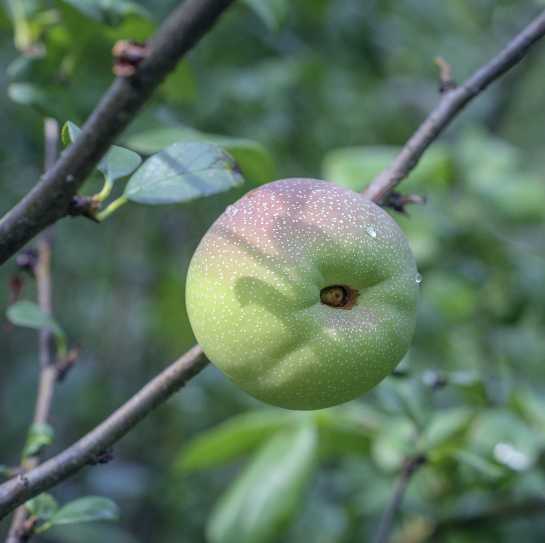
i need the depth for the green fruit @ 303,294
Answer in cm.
~17.3 cm
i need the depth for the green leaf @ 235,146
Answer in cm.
~23.1 cm
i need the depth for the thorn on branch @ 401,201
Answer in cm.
~20.8 cm
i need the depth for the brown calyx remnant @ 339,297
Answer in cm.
~18.8 cm
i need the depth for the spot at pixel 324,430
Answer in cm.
~33.1 cm
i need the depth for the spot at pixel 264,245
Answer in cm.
~17.5 cm
